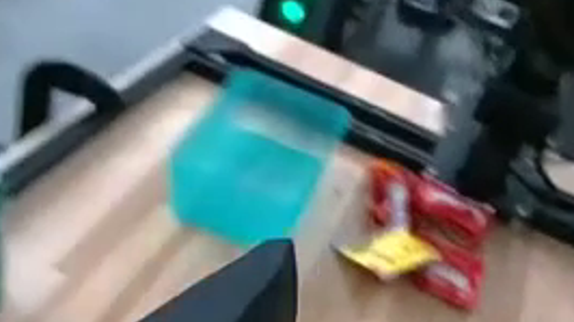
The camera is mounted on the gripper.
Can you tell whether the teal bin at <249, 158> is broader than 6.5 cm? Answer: yep
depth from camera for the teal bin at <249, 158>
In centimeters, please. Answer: 72.6
